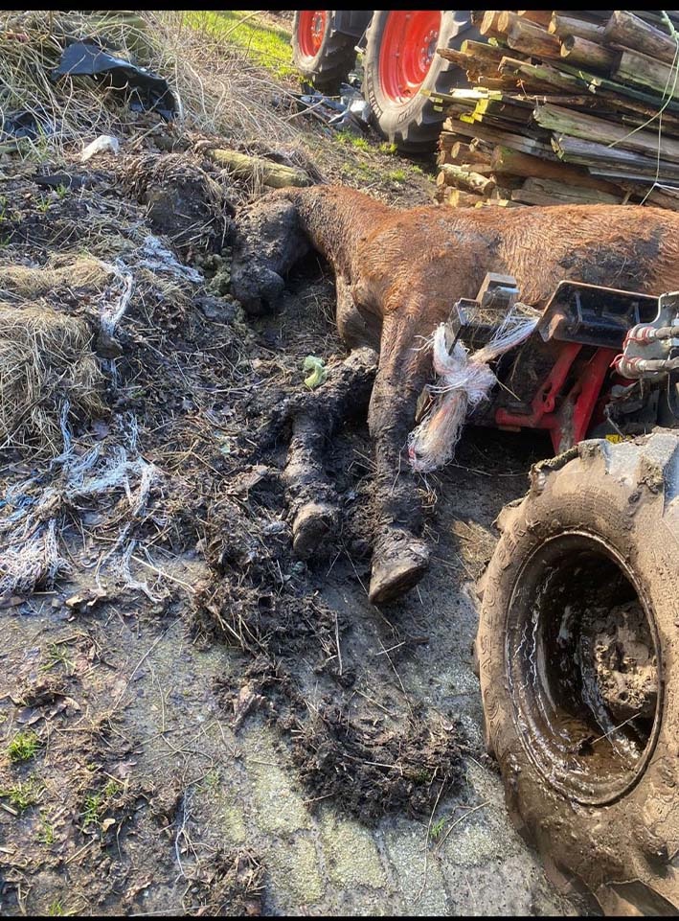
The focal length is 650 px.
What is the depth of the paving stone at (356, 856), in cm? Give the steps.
Opposite edges: (330, 814), (347, 888)
Actual size ≈ 25.6 cm
Size in the image = √((347 - 330)² + (888 - 814)²) = 76 px
Distance = focal length × actual size / size in the image = 650 × 25.6 / 76 = 218.9 cm
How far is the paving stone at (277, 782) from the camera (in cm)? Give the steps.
Opposite edges: (247, 732), (296, 831)
Actual size ≈ 39.3 cm
Size in the image = √((296 - 247)² + (831 - 732)²) = 110 px
Distance = focal length × actual size / size in the image = 650 × 39.3 / 110 = 232.2 cm
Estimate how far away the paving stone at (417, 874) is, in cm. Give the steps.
Opposite edges: (403, 822), (429, 916)
Actual size ≈ 33.0 cm
Size in the image = √((429 - 403)² + (916 - 822)²) = 98 px
Distance = focal length × actual size / size in the image = 650 × 33.0 / 98 = 218.9 cm
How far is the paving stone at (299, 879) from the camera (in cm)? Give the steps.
Opposite edges: (297, 834), (297, 915)
Actual size ≈ 26.3 cm
Size in the image = 915 - 834 = 81 px
Distance = focal length × actual size / size in the image = 650 × 26.3 / 81 = 211.0 cm
